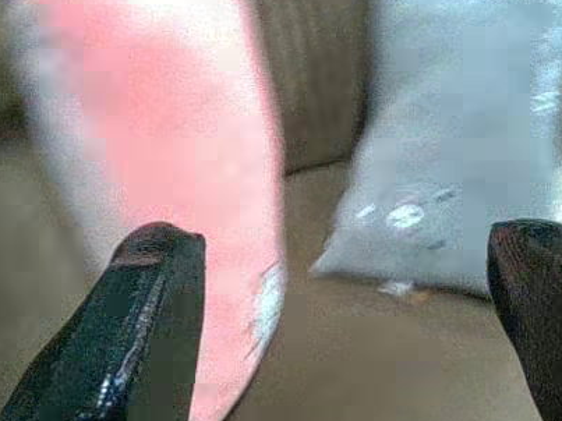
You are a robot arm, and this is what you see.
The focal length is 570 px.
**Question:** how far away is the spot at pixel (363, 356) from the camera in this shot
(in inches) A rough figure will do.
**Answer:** About 21 inches

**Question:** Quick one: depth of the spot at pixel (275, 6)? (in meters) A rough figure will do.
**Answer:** About 0.67 meters

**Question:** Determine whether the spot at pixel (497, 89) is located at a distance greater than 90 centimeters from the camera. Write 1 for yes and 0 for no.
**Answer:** 0

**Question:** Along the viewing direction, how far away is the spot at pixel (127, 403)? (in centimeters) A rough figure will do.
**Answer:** About 6 centimeters

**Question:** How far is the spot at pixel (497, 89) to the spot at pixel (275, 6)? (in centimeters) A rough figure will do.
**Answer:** About 27 centimeters

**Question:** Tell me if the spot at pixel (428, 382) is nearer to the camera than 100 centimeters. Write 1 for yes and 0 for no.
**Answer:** 1

